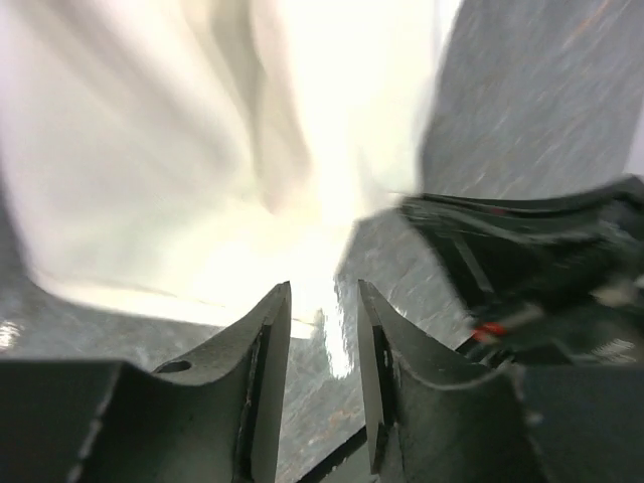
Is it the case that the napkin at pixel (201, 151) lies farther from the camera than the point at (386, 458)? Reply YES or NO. YES
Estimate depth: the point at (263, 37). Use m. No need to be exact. 0.17m
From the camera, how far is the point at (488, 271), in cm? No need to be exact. 22cm
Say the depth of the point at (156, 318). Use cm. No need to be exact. 18cm
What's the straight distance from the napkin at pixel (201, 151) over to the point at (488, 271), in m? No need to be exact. 0.16m
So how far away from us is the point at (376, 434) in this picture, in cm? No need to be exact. 9cm
